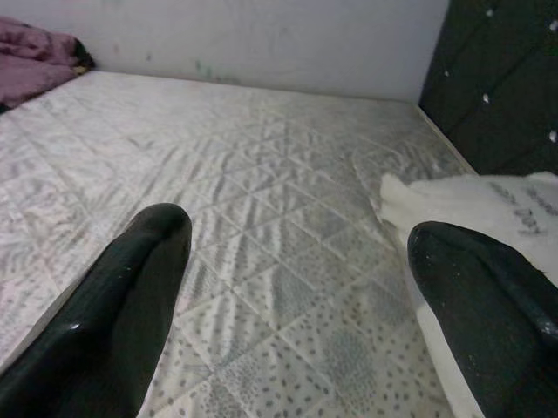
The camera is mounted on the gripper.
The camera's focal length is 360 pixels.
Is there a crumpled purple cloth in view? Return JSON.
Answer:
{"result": true}
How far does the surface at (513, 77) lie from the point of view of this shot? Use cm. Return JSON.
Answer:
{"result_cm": 81.5}
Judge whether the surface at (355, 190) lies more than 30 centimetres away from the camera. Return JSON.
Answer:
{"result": true}
